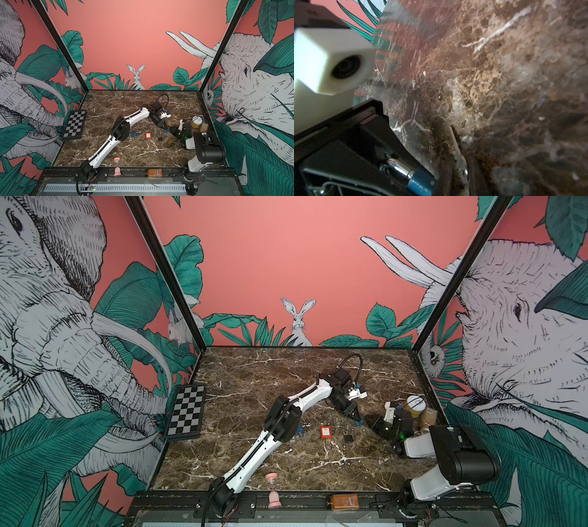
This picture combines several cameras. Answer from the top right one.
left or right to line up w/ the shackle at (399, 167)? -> left
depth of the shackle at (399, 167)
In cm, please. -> 10.3
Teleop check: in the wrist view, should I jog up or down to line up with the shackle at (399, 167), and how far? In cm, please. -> down: 1.0
